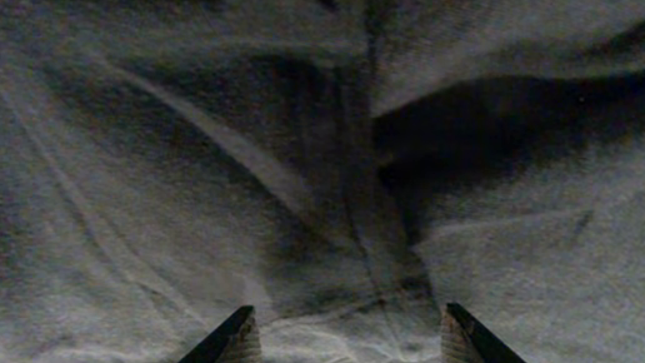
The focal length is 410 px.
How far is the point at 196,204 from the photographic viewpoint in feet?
0.314

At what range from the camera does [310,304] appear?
4.08 inches

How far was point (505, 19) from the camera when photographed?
0.259 ft

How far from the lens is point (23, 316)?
112 mm

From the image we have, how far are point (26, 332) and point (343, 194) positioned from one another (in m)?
0.094

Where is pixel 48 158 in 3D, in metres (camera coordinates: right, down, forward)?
(-0.062, -0.005, 0.096)

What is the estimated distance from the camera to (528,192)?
0.089 m

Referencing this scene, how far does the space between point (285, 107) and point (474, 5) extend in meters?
0.043

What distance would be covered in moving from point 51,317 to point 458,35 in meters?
0.123

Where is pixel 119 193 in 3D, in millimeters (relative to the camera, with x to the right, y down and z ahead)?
(-47, 3, 97)

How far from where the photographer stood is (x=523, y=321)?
0.107m

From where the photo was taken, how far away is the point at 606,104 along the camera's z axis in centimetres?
8.2

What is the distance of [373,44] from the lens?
81 millimetres

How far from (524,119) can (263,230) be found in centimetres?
6.5

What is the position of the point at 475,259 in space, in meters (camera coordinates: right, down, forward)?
(0.039, 0.020, 0.100)

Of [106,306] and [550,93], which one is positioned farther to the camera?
[106,306]

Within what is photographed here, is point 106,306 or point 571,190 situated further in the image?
point 106,306

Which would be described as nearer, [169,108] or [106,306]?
[169,108]

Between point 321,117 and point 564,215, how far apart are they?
6.3 centimetres

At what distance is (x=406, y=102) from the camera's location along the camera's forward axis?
89 millimetres

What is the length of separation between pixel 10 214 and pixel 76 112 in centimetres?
3.5
